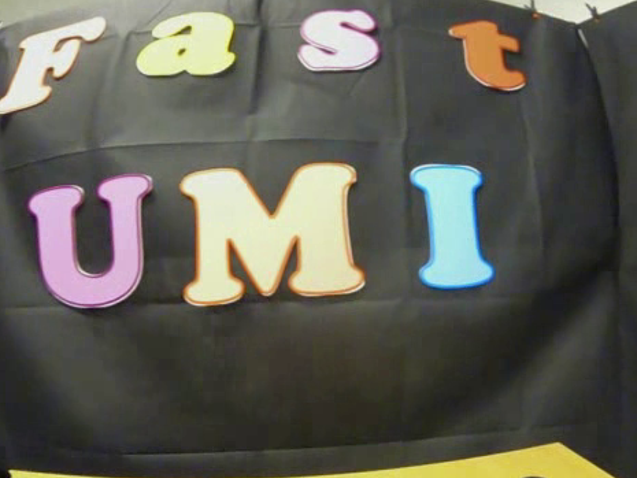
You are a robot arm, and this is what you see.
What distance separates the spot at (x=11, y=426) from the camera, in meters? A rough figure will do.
About 0.78 m
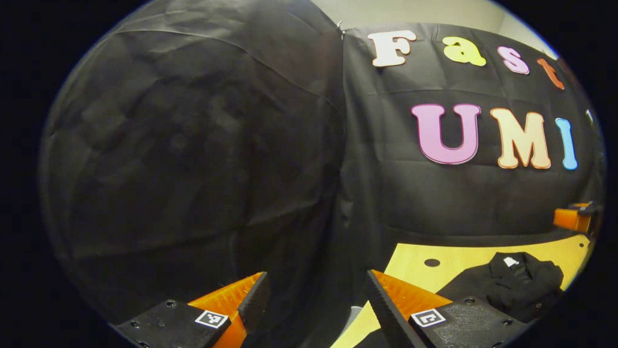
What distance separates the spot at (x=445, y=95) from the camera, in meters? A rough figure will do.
About 0.61 m
